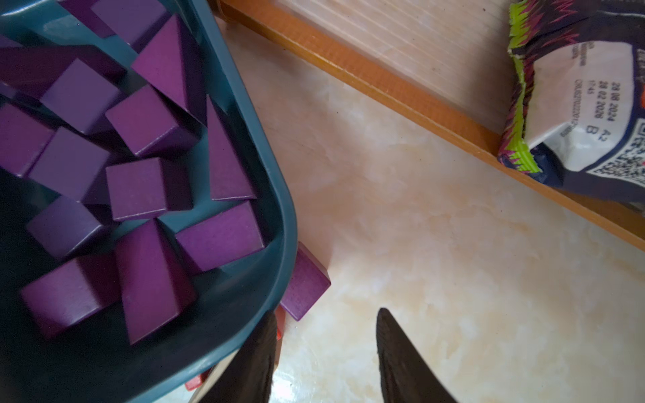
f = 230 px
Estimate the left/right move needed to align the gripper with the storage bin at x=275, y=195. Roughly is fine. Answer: 2 cm left, approximately.
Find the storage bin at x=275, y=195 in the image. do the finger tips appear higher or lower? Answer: In the image, the finger tips appear lower than the storage bin at x=275, y=195.
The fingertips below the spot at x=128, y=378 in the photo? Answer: No.
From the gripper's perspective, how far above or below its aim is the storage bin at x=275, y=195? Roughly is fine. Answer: Shift 4 cm up to line up.
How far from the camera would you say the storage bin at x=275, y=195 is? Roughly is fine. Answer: That's 10 cm.
